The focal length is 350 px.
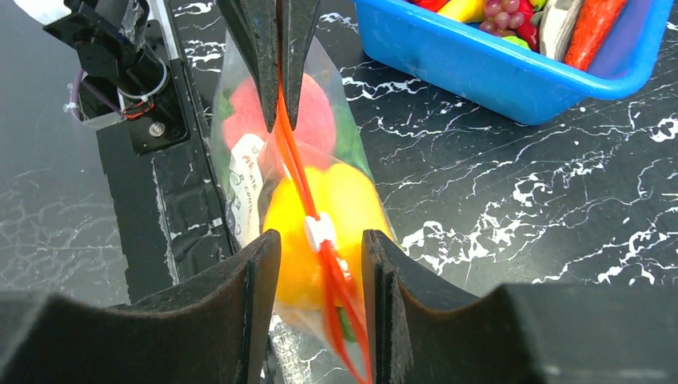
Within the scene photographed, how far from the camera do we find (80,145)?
1.420 feet

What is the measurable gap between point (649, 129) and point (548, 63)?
9.05 inches

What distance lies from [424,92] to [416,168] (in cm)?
10.5

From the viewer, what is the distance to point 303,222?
6.04 inches

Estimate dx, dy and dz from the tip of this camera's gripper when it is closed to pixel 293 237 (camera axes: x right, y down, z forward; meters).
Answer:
(-0.012, 0.001, 0.005)

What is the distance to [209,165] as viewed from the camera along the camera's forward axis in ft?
1.405

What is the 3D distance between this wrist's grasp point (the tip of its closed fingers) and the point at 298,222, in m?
0.014

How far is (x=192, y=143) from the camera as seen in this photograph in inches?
16.90

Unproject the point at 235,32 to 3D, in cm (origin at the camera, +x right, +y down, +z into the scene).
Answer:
(-5.2, -8.1, 17.2)

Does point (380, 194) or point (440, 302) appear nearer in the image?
point (440, 302)

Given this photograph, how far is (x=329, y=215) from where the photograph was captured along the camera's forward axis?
0.152m

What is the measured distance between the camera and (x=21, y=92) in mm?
461

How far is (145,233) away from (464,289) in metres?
0.360

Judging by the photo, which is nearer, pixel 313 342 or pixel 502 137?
pixel 313 342

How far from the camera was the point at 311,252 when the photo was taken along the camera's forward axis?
0.147m

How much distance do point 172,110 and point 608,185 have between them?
532mm

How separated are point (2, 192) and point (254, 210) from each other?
43.9cm

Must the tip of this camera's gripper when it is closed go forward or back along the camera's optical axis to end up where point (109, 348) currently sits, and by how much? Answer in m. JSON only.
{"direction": "back", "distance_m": 0.107}

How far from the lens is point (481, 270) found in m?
0.372

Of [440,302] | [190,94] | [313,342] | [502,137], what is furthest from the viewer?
[190,94]

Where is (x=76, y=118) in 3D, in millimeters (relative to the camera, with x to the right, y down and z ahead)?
(-341, -101, 445)

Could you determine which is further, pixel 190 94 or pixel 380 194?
pixel 190 94

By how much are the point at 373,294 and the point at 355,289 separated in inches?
0.86

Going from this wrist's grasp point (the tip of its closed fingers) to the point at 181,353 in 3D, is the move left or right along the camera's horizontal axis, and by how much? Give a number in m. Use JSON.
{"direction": "left", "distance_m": 0.017}

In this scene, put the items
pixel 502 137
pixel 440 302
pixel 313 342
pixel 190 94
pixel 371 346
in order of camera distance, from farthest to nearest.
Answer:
pixel 190 94 → pixel 502 137 → pixel 313 342 → pixel 371 346 → pixel 440 302

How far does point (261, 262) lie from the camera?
0.367ft

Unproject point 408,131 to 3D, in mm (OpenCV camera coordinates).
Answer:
(85, -78, 424)
